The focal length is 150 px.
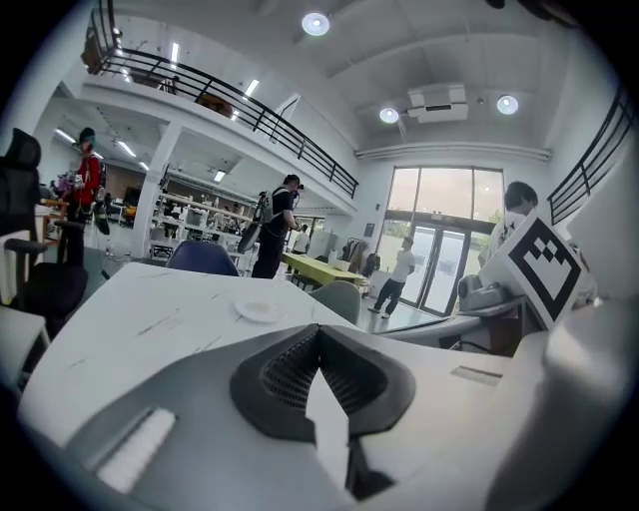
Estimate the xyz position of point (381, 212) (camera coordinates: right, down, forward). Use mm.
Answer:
(2027, -1297, 4588)

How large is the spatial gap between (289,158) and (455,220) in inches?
180.08

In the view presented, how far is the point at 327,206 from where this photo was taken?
16.503 feet

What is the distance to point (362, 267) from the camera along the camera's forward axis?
4381 mm

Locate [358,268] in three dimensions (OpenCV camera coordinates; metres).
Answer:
(1.197, 0.504, 4.431)

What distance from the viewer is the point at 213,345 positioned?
0.213 meters

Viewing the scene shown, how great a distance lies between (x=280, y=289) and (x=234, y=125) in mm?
3181

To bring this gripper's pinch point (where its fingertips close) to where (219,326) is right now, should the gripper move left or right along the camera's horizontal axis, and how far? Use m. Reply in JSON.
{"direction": "left", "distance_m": 0.220}

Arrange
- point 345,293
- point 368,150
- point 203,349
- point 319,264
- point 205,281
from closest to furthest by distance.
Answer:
point 203,349 → point 205,281 → point 345,293 → point 319,264 → point 368,150

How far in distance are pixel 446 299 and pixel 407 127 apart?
530.5 cm

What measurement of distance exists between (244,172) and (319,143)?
2284 mm

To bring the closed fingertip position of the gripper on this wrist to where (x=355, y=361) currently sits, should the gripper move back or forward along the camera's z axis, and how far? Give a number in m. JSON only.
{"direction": "back", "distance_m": 0.043}

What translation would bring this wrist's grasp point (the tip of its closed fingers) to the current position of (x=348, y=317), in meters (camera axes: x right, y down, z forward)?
(0.161, 0.318, 0.694)

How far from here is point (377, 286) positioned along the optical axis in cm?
405.2

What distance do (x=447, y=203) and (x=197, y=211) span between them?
6.043 m

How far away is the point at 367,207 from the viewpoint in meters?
4.891

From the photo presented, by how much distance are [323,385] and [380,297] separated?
295.3cm

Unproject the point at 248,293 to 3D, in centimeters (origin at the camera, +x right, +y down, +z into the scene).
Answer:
(-23.9, 14.1, 47.4)

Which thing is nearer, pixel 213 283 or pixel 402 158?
pixel 213 283

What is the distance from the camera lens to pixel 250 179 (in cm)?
396.7

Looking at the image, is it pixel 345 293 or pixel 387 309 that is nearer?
pixel 345 293

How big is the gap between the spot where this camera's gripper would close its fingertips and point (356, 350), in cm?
4.3

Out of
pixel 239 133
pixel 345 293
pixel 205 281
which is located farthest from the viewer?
pixel 239 133

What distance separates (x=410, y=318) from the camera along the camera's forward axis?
2854mm

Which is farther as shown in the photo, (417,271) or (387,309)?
(417,271)

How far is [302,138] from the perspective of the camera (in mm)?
3400

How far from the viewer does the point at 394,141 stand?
4100 millimetres
